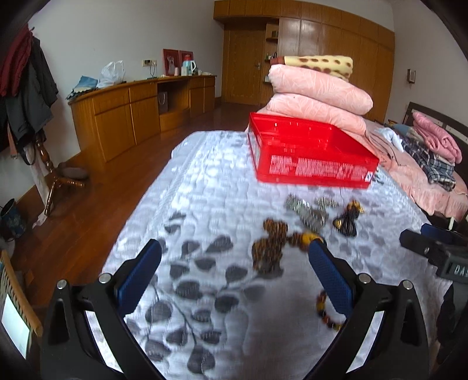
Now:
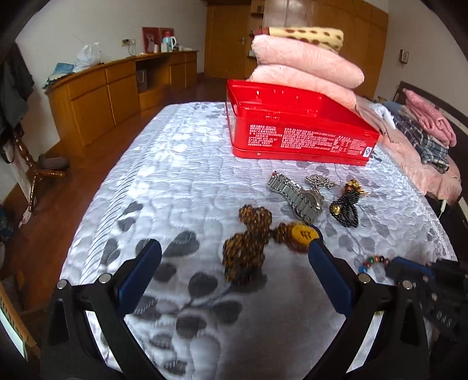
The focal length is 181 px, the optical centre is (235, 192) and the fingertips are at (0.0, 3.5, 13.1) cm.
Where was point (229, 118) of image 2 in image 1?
[252, 148]
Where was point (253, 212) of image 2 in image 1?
[273, 224]
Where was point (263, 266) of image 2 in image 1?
[281, 261]
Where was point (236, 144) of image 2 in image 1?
[259, 172]
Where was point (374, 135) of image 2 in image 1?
[374, 162]
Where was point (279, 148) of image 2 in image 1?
[294, 175]
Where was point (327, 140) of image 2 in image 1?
[333, 168]
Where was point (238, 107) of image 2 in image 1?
[262, 141]
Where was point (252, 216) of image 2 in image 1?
[273, 226]
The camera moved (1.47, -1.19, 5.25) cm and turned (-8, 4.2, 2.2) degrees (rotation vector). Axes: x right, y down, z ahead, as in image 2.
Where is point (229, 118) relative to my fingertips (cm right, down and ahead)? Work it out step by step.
Match in image 1: (252, 148)
Lens distortion: small
Without the rotation = (252, 148) rotated by (8, -4.2, -2.2) degrees = (237, 120)
Disparity in x = 237 - 229 = 8 px, too small to triangulate
Depth ≈ 26.8 cm
Right of the camera ≈ -0.9 cm
Down from the camera ≈ -11.7 cm
From the fingertips = (right, down, depth) - fingertips = (-0.9, -11.7, 26.8) - (0.0, 3.5, 13.1) = (-0.9, -15.2, 13.7) cm
Would the fingertips close on that exact spot? no
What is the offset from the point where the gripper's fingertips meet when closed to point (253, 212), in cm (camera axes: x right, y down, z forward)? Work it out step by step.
Match in image 1: (273, 224)
Lens distortion: small
Without the rotation = (273, 224) rotated by (8, -4.2, -2.2) degrees = (260, 197)
Disparity in y = 197 - 212 = -15 px
Pixels from centre = 197 - 192 = 5 px
Depth = (focal length · move down - pixels from centre · move ahead) / disparity = (181 · (-1.19) - 5 · 5.25) / (-15) = (-215.39 - 26.25) / (-15) = -241.64 / (-15) = 16.1 cm
Right of the camera = (x - centre x) · depth / focal length = (253 - 235) · 16.1 / 181 = 1.6 cm
Down from the camera = (y - centre y) · depth / focal length = (212 - 192) · 16.1 / 181 = 1.8 cm
From the fingertips = (right, down, depth) - fingertips = (1.6, 1.8, 16.1) - (0.0, 3.5, 13.1) = (1.6, -1.7, 3.0) cm
Would the fingertips close on that exact spot? no
